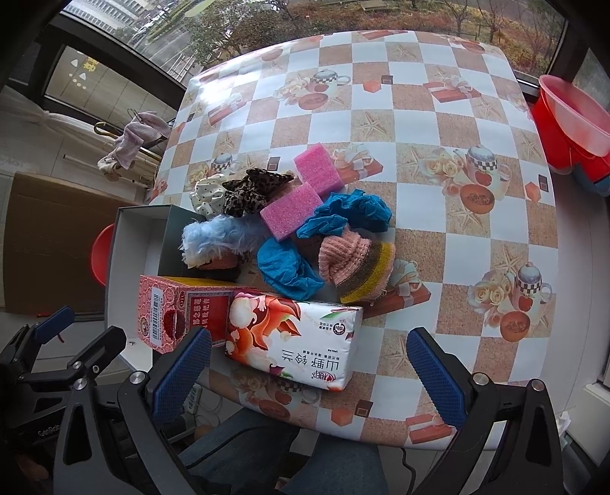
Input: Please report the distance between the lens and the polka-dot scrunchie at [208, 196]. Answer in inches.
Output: Around 13 inches.
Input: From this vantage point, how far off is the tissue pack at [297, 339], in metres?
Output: Around 0.24 metres.
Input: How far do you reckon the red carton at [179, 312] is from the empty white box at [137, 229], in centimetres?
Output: Around 33 centimetres.
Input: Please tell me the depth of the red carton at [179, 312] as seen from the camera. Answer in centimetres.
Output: Around 20 centimetres.
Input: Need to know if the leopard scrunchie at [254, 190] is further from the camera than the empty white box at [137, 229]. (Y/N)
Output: N.
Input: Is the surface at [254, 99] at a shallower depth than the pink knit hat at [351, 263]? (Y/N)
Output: N.
